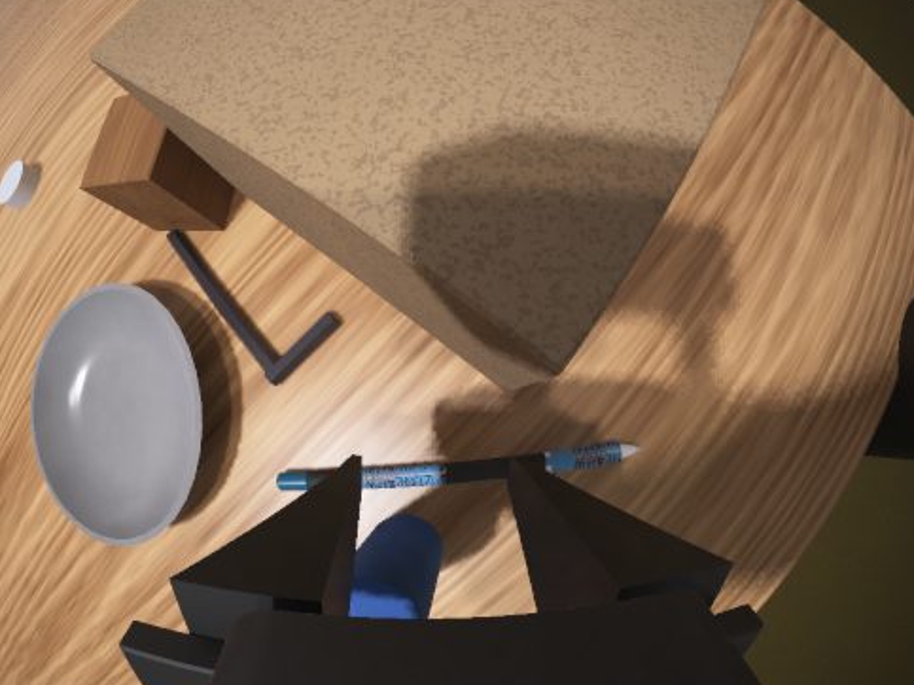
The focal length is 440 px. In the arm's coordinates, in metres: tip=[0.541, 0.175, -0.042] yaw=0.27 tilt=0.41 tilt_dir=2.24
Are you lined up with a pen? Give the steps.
Pen: at (466, 468)
Spot straight below the gripper: (447, 450)
Offset right in the image ≈ 0.007 m
Offset up in the image ≈ -0.005 m
Image right, in the arm's axes = (cos(yaw), sin(yaw)) = (cos(0.27), sin(0.27)) = (0.964, 0.267)
Image up, in the arm's axes = (-sin(yaw), cos(yaw)) = (-0.267, 0.964)
Move = offset right × image right + offset up × image up = 0.007 × (0.964, 0.267) + (-0.005) × (-0.267, 0.964) = (0.008, -0.003) m
New position = tip + move = (0.541, 0.175) + (0.008, -0.003) = (0.549, 0.172) m
Distance to move = √(0.008² + (-0.003)²) = 0.009 m
Lined up (within 0.02 m)? 0.009 < 0.02, so yes
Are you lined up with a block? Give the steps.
Block: at (154, 173)
Spot straight below the gripper: (447, 450)
Offset right in the image ≈ -0.093 m
Offset up in the image ≈ 0.088 m
Image right, in the arm's axes = (cos(yaw), sin(yaw)) = (cos(0.27), sin(0.27)) = (0.964, 0.267)
Image up, in the arm's axes = (-sin(yaw), cos(yaw)) = (-0.267, 0.964)
Move = offset right × image right + offset up × image up = -0.093 × (0.964, 0.267) + 0.088 × (-0.267, 0.964) = (-0.113, 0.060) m
New position = tip + move = (0.541, 0.175) + (-0.113, 0.060) = (0.428, 0.235) m
Distance to move = √((-0.113)² + 0.060²) = 0.128 m
Lined up (within 0.02 m)? 0.128 ≥ 0.02, so no
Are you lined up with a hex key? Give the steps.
Hex key: at (243, 326)
Spot straight below the gripper: (447, 450)
Offset right in the image ≈ -0.076 m
Offset up in the image ≈ 0.043 m
Image right, in the arm's axes = (cos(yaw), sin(yaw)) = (cos(0.27), sin(0.27)) = (0.964, 0.267)
Image up, in the arm's axes = (-sin(yaw), cos(yaw)) = (-0.267, 0.964)
Move = offset right × image right + offset up × image up = -0.076 × (0.964, 0.267) + 0.043 × (-0.267, 0.964) = (-0.085, 0.021) m
New position = tip + move = (0.541, 0.175) + (-0.085, 0.021) = (0.456, 0.196) m
Distance to move = √((-0.085)² + 0.021²) = 0.088 m
Lined up (within 0.02 m)? 0.088 ≥ 0.02, so no
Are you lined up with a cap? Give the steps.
Cap: at (17, 186)
Spot straight below the gripper: (447, 450)
Offset right in the image ≈ -0.260 m
Offset up in the image ≈ 0.135 m
Image right, in the arm's axes = (cos(yaw), sin(yaw)) = (cos(0.27), sin(0.27)) = (0.964, 0.267)
Image up, in the arm's axes = (-sin(yaw), cos(yaw)) = (-0.267, 0.964)
Move = offset right × image right + offset up × image up = -0.260 × (0.964, 0.267) + 0.135 × (-0.267, 0.964) = (-0.287, 0.061) m
New position = tip + move = (0.541, 0.175) + (-0.287, 0.061) = (0.254, 0.236) m
Distance to move = √((-0.287)² + 0.061²) = 0.293 m
Lined up (within 0.02 m)? 0.293 ≥ 0.02, so no
